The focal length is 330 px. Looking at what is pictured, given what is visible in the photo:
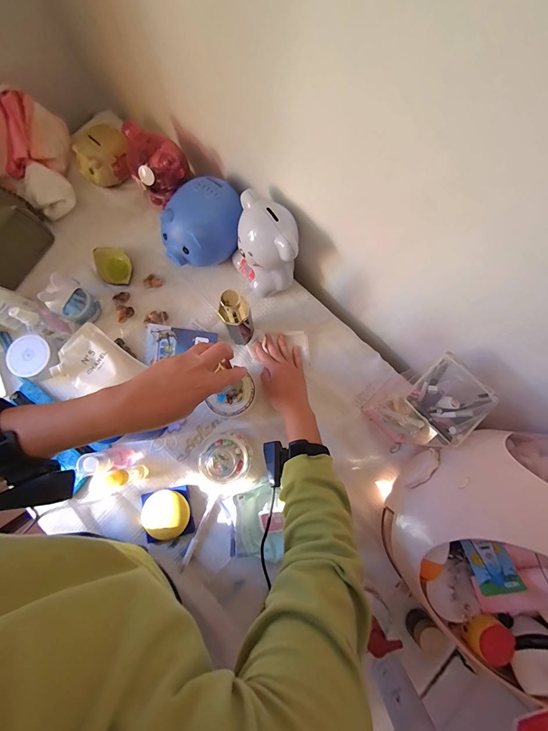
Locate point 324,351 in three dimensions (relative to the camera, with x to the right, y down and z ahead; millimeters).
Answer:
(96, -26, 622)

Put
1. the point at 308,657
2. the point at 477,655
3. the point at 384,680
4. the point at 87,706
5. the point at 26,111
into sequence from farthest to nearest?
the point at 26,111 → the point at 384,680 → the point at 477,655 → the point at 308,657 → the point at 87,706

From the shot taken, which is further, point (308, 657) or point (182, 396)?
point (182, 396)

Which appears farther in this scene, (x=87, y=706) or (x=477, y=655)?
(x=477, y=655)

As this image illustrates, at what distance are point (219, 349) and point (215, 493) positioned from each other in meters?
0.32

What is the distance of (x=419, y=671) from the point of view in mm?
518

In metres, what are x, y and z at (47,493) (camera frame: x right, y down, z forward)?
(-0.223, 0.126, 0.321)

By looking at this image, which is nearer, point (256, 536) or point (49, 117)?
point (256, 536)

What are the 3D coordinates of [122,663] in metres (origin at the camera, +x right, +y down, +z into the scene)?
(-0.094, 0.184, 0.201)

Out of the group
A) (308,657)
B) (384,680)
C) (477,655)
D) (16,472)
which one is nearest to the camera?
(308,657)

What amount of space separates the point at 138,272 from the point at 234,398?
13.23 inches

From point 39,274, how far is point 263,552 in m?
0.69

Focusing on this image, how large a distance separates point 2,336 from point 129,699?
26.04 inches

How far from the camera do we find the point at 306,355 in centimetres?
61.9

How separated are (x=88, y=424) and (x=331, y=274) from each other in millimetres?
468

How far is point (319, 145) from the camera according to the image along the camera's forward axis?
77.9 cm

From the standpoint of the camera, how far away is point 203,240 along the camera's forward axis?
0.56 meters

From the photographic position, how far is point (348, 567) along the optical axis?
34.3cm

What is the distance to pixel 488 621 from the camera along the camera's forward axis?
40.0 cm

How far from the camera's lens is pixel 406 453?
575mm

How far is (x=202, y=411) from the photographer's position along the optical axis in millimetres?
601

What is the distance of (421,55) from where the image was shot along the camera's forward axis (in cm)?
61.1

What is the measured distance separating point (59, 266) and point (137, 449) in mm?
408
